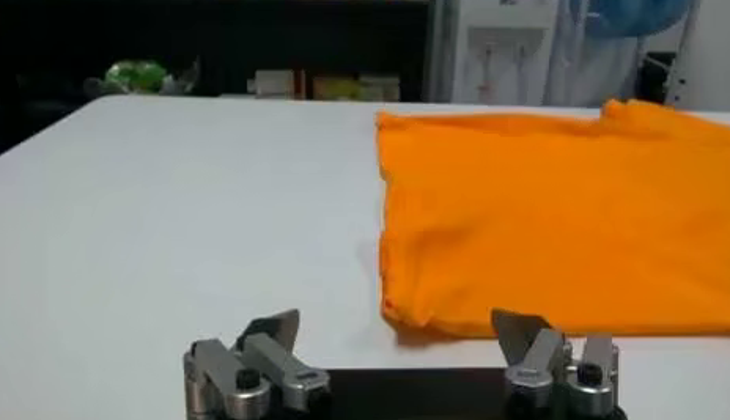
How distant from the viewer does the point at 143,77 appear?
1729mm

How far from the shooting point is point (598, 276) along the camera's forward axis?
1.248ft

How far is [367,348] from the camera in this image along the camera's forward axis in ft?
1.059

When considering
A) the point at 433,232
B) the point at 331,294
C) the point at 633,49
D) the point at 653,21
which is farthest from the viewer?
the point at 633,49

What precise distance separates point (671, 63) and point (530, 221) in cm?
172.4

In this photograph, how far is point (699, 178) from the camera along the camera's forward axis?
0.535 metres

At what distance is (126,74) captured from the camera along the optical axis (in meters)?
1.732

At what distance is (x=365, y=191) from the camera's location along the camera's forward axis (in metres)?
0.514

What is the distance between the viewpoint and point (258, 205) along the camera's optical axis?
488 millimetres

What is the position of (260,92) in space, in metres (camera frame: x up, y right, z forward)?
(0.426, -0.377, 1.865)

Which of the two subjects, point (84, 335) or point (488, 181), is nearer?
point (84, 335)

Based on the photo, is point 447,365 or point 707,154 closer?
point 447,365

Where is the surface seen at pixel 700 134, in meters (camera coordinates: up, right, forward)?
(0.098, 0.438, 0.655)

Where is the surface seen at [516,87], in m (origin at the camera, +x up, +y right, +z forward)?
(0.393, 0.488, 1.635)

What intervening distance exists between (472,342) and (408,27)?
170.7 cm

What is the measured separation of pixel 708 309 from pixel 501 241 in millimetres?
151

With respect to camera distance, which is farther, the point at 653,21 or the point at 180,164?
the point at 653,21

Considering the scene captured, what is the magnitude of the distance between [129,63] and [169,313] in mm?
1654

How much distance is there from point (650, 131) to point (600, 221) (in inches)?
11.08

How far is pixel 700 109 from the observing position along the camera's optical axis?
202.2 cm

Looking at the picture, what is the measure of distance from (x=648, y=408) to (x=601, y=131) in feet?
1.466

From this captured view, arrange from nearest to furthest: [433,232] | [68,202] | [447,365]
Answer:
[447,365], [433,232], [68,202]

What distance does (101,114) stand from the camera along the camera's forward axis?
2.334ft
